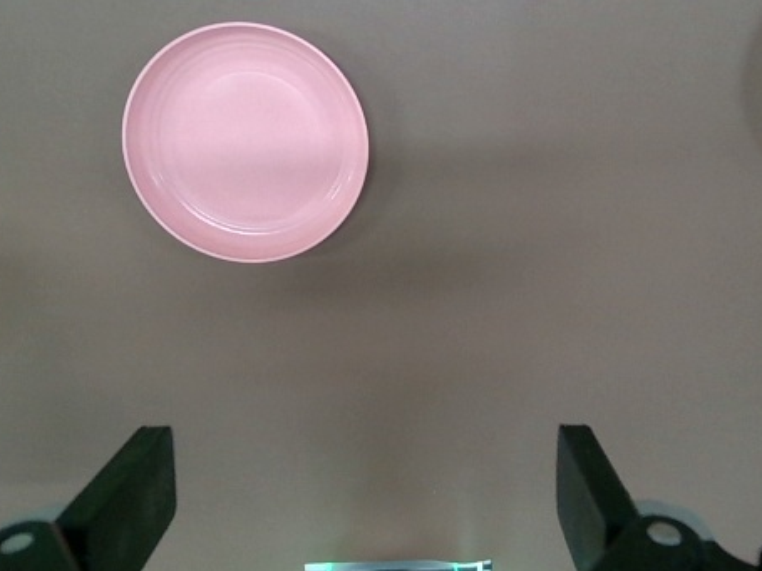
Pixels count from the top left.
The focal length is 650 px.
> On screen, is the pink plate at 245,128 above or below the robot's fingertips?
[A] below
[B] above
B
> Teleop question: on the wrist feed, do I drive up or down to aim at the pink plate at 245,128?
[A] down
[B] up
B
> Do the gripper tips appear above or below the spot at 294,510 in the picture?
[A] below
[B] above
B
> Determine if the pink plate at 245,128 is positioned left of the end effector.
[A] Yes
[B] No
A
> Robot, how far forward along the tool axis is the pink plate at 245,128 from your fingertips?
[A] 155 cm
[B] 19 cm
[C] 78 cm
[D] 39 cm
D
